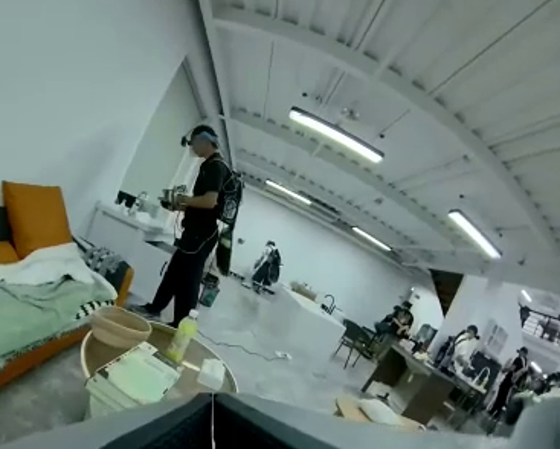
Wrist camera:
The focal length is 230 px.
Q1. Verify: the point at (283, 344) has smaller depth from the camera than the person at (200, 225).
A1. No

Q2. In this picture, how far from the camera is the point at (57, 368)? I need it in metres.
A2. By my estimate, the point at (57, 368) is 0.63 metres from the camera.

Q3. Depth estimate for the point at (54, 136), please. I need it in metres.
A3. Looking through the camera, the point at (54, 136) is about 0.91 metres away.

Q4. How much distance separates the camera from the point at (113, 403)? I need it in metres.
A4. In camera coordinates, the point at (113, 403) has a depth of 0.34 metres.

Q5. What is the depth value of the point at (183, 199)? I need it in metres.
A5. The camera's distance to the point at (183, 199) comes out to 1.53 metres.

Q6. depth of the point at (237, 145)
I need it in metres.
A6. From the viewpoint of this photo, the point at (237, 145) is 4.96 metres away.

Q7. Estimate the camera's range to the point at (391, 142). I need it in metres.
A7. In this image, the depth of the point at (391, 142) is roughly 3.00 metres.

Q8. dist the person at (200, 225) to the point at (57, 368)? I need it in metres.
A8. distance from the person at (200, 225) to the point at (57, 368) is roughly 1.28 metres

